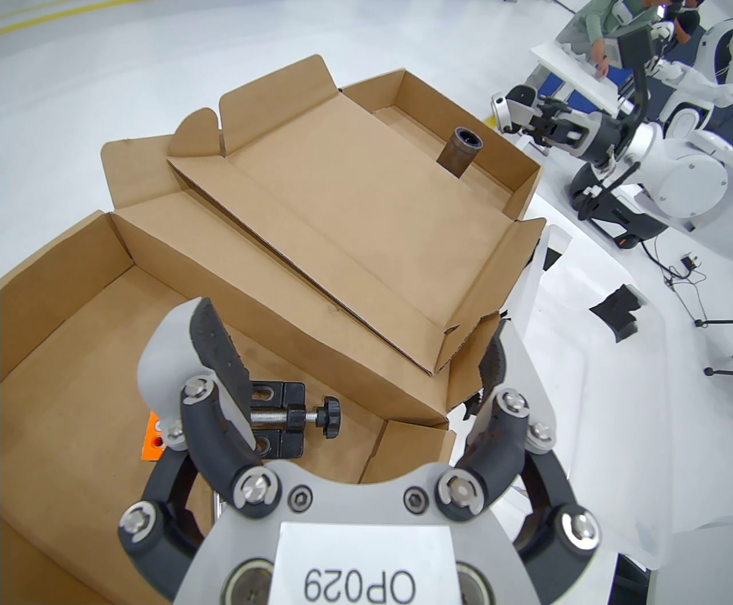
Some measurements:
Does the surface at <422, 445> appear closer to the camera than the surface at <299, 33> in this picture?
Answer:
yes
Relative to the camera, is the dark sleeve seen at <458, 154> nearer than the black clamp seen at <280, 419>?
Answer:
no
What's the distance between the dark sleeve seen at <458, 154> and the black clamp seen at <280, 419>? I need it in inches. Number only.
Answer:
17.9
